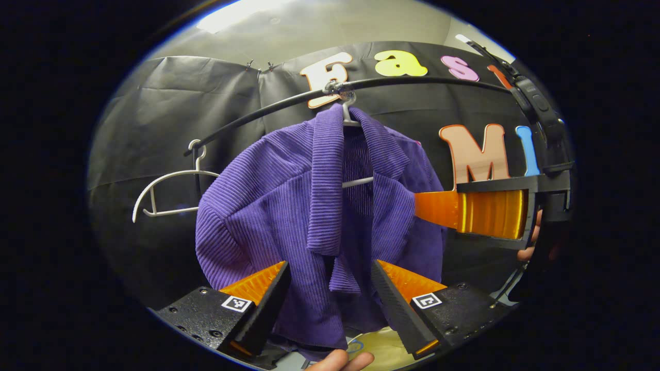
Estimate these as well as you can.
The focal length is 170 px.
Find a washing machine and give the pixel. not found
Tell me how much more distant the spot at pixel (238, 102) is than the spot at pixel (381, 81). 38.9 centimeters
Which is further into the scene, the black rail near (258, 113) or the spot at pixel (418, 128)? the spot at pixel (418, 128)
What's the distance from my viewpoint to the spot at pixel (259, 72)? 69.6 centimeters
